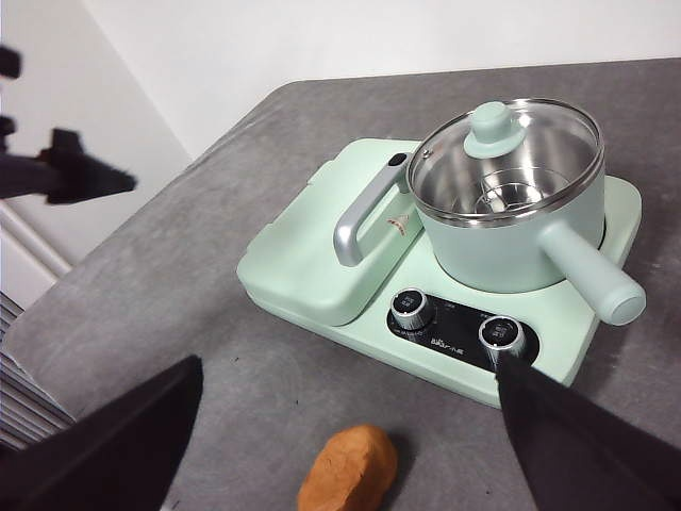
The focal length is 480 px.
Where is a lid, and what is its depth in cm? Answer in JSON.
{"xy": [504, 164], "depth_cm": 38.8}
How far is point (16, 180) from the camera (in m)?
0.321
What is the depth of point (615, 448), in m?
0.077
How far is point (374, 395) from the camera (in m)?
0.454
